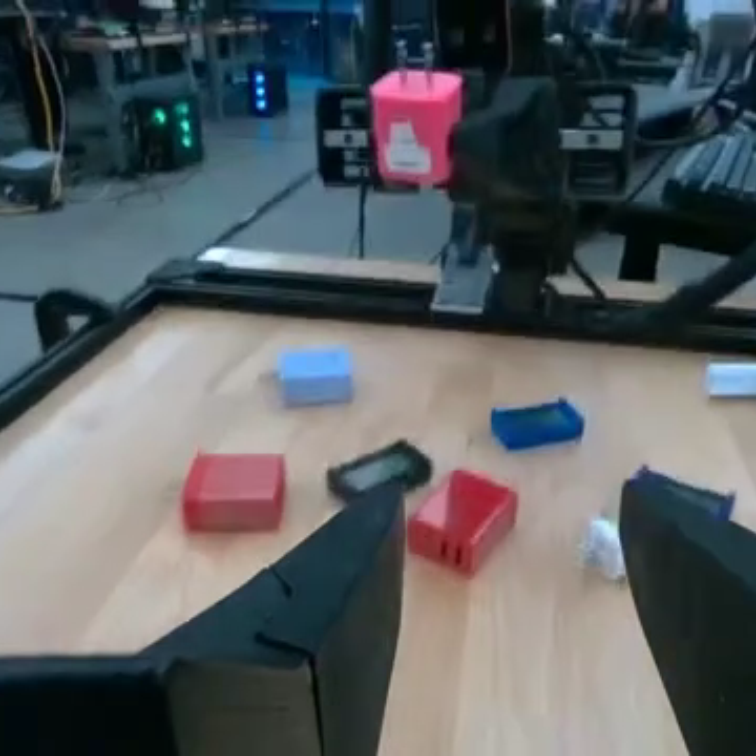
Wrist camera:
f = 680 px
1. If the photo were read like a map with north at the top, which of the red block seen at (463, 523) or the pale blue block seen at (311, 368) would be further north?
the pale blue block
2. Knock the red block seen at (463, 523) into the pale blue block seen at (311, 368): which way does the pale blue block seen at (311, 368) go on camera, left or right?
left
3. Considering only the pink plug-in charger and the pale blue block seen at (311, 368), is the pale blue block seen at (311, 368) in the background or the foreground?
the background
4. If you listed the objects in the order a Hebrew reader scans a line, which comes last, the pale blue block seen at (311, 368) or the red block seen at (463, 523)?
the pale blue block
